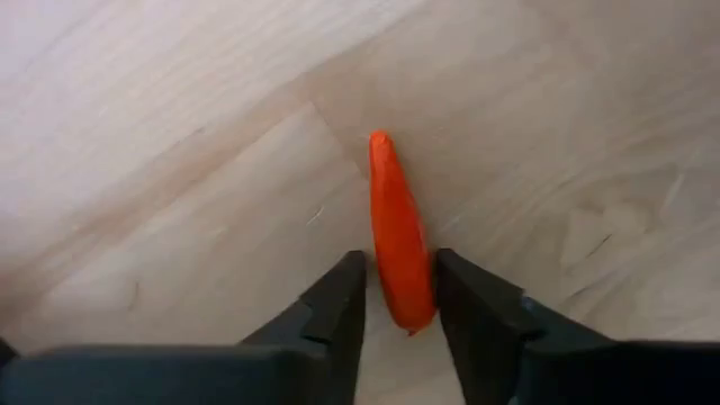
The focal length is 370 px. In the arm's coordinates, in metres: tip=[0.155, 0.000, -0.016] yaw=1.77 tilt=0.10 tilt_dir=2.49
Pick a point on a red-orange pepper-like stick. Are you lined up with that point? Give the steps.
Red-orange pepper-like stick: at (401, 249)
Where the gripper would land: (396, 269)
Error right in the picture ≈ -0.002 m
Error up in the picture ≈ 0.013 m
Picture right, in the arm's axes = (cos(yaw), sin(yaw)) = (cos(1.77), sin(1.77)) = (-0.198, 0.980)
Picture up, in the arm's axes = (-sin(yaw), cos(yaw)) = (-0.980, -0.198)
Move = error right * picture right + error up * picture up = -0.002 * (-0.198, 0.980) + 0.013 * (-0.980, -0.198) = (-0.012, -0.005) m
Goal = tip + move = (0.155, 0.000) + (-0.012, -0.005) = (0.143, -0.005) m
Distance to move = sqrt((-0.012)^2 + (-0.005)^2) = 0.013 m
Lined up (within 0.02 m)? 0.013 < 0.02, so yes
